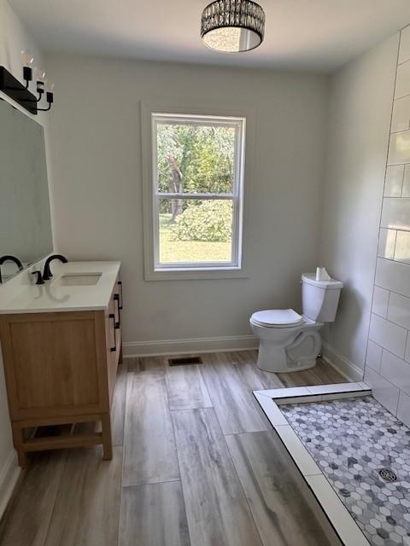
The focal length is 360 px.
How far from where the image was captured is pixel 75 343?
1.77m

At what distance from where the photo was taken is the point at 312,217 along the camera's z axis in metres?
3.24

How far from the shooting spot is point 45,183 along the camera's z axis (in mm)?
2482

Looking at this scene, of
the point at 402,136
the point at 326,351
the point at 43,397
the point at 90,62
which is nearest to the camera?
the point at 43,397

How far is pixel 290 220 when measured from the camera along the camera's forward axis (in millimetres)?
3207

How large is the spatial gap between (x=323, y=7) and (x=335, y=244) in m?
1.70

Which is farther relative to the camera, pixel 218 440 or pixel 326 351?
pixel 326 351

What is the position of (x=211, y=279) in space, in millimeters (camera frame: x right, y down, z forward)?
(57, 57, 3176)

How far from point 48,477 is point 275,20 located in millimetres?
2811

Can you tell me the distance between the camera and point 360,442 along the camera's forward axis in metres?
2.07

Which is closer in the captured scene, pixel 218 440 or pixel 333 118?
pixel 218 440

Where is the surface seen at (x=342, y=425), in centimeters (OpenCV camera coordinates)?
(86, 95, 222)

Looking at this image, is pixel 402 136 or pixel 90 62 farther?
pixel 90 62

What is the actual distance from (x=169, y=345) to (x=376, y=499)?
1.94m

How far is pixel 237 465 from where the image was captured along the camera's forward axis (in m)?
1.89

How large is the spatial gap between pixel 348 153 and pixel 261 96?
859 mm

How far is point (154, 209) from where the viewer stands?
9.84 ft

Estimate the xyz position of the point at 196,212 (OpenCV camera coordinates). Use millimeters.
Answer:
(-71, -528, 3115)

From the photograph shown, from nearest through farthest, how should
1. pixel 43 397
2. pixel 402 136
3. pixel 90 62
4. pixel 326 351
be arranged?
pixel 43 397
pixel 402 136
pixel 90 62
pixel 326 351

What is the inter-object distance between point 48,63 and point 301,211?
2.34 metres

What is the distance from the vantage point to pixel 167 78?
2795 mm

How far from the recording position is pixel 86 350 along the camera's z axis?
1.78 m

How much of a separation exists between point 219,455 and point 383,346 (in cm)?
133
